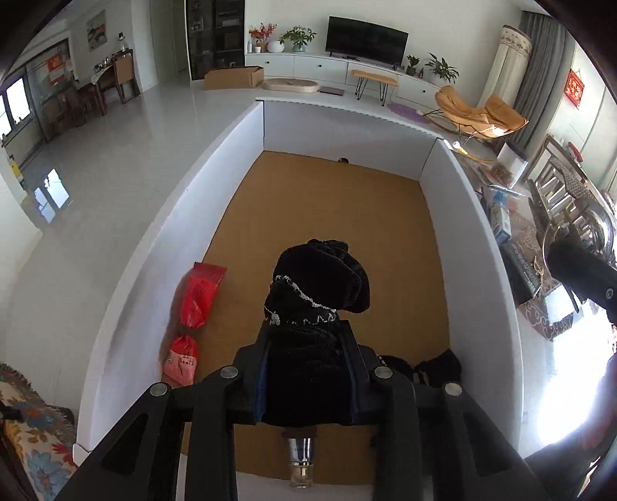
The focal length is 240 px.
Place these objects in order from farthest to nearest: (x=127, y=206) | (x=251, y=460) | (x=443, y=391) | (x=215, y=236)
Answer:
(x=127, y=206)
(x=215, y=236)
(x=251, y=460)
(x=443, y=391)

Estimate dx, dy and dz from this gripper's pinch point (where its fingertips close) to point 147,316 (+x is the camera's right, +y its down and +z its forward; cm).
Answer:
(-11.8, 0.3, 2.1)

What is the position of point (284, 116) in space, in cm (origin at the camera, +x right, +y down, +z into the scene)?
(-2.8, -22.9, 30.7)

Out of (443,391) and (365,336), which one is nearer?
(443,391)

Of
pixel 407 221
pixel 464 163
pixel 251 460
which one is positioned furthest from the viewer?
pixel 464 163

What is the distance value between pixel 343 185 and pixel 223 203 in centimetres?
17.7

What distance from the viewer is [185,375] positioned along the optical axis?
0.17 m

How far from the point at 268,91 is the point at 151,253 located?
8.666ft

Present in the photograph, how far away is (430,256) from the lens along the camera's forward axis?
11.03 inches

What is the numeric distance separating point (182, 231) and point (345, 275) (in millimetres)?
161

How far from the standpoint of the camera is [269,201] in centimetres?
30.5

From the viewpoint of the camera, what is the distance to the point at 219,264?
248 mm

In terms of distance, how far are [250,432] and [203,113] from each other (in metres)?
2.37

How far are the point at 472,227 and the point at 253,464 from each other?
32.1 centimetres

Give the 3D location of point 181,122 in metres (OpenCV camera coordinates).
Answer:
(-1.101, -1.323, 1.661)

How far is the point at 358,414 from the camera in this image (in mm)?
59

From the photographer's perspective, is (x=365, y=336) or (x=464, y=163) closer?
(x=365, y=336)

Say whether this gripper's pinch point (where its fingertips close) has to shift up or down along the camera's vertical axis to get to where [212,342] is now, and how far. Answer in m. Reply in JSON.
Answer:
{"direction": "down", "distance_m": 0.035}

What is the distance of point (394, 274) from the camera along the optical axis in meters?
0.26

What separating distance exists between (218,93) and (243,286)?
2.81 meters

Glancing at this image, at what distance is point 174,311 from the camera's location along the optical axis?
195mm

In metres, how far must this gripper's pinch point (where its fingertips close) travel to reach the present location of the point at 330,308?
0.04

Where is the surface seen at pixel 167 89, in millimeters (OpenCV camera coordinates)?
(-1998, -2646, 2341)

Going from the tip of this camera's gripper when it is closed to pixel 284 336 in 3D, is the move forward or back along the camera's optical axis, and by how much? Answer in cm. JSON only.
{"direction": "back", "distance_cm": 3.9}

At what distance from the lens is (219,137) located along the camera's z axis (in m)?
0.23

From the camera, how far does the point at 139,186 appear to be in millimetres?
1218

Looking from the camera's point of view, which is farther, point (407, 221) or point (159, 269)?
point (407, 221)
